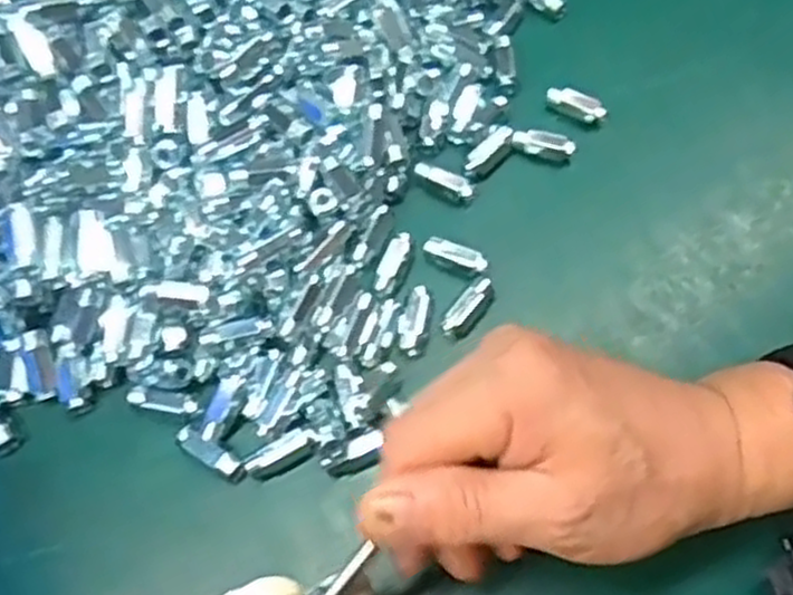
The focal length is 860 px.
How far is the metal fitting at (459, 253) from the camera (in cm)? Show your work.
Opposite edges: (423, 244), (487, 267)
Physical span ≈ 2.9 cm
Span in the image = √((487 - 423)² + (267 - 244)²) = 68 px
Depth = focal length · physical span / span in the image = 860 · 2.9 / 68 = 36.7 cm
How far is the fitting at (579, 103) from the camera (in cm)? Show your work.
Opposite edges: (546, 90), (605, 117)
Physical span ≈ 2.9 cm
Span in the image = √((605 - 546)² + (117 - 90)²) = 65 px
Depth = focal length · physical span / span in the image = 860 · 2.9 / 65 = 38.4 cm
